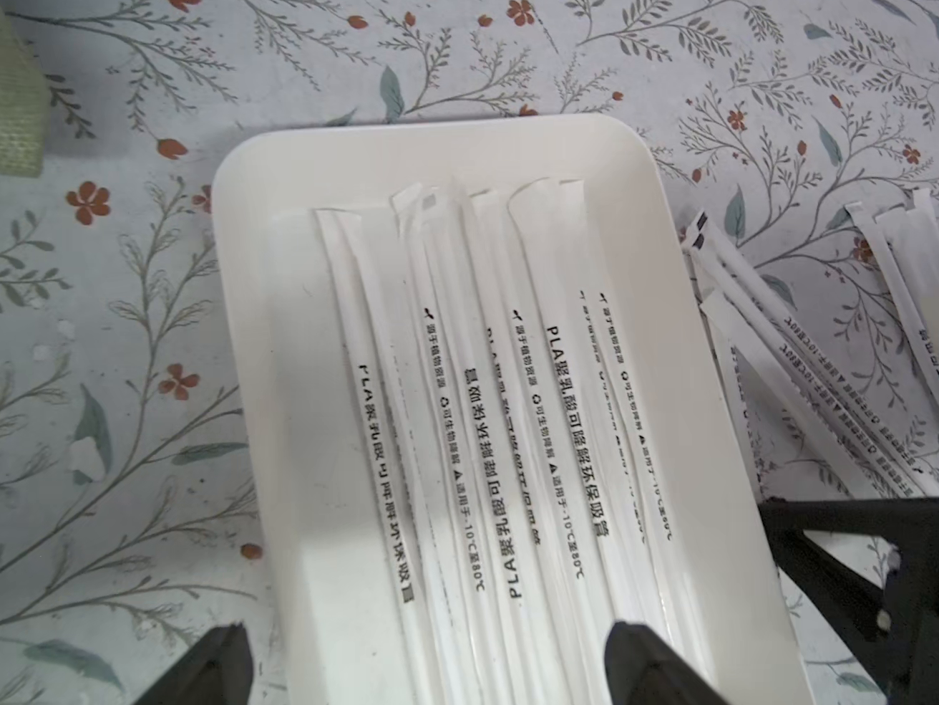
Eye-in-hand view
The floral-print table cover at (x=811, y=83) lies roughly 39.1 centimeters from the fingertips.
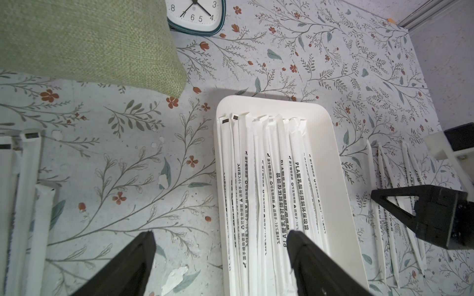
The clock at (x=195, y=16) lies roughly 26.1 centimeters from the fingertips.
